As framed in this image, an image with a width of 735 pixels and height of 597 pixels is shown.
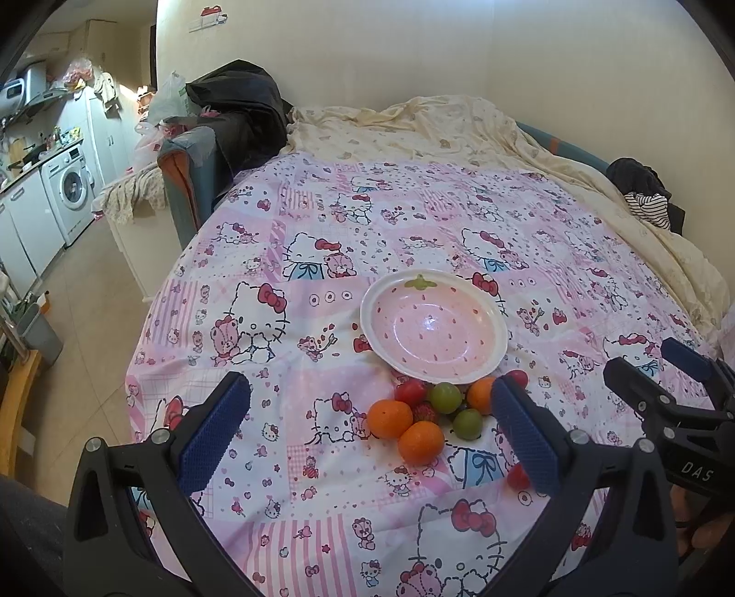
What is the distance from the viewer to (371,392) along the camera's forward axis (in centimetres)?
29.1

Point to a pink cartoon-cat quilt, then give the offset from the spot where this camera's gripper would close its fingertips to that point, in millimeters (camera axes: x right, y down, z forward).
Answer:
(413, 220), offset (92, -191, 443)

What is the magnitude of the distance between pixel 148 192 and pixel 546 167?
56.03 inches

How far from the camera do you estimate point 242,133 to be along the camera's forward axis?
2.642 feet

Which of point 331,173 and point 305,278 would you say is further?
point 331,173

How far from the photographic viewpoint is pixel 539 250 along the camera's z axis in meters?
0.52

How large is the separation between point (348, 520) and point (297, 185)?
25.69 inches

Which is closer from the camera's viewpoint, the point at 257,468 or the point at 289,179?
the point at 257,468

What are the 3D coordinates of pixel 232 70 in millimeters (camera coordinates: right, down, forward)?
(-656, -1072, 910)

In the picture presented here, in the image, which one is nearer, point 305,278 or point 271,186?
point 305,278

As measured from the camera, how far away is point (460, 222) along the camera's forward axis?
1.874 ft

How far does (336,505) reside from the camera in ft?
0.61

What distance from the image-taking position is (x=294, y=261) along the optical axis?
16.73 inches

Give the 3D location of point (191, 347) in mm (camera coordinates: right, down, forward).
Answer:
(-222, 65, 297)

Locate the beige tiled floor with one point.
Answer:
(78,294)

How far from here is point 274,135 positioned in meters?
1.01

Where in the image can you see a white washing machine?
(69, 193)

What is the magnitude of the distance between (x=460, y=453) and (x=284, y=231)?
42.7 cm

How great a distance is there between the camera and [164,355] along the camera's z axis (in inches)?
10.68

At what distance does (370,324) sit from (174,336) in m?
0.25
